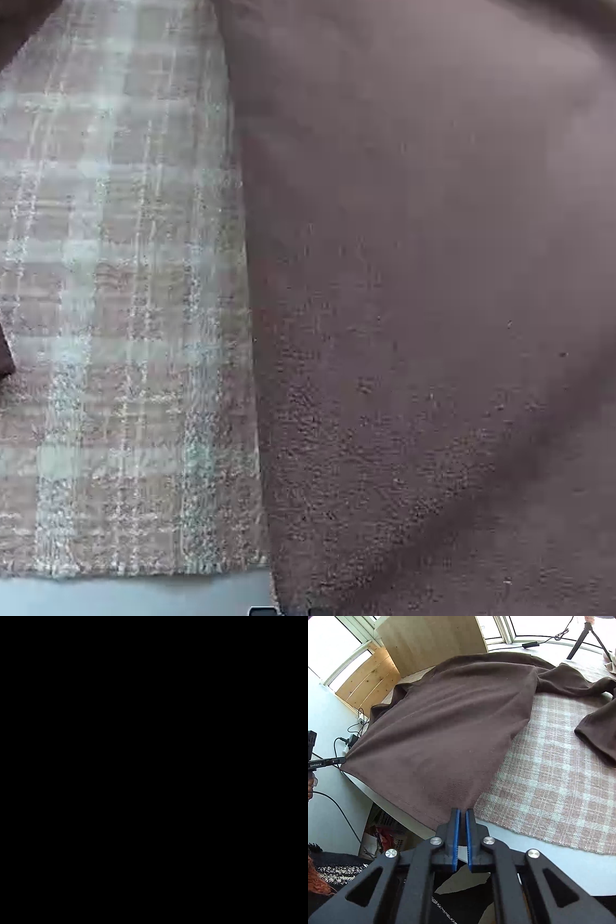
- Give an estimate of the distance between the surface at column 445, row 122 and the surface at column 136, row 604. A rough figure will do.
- 193 mm
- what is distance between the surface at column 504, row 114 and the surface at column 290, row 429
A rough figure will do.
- 169 mm
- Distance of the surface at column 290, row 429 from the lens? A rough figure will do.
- 158 mm
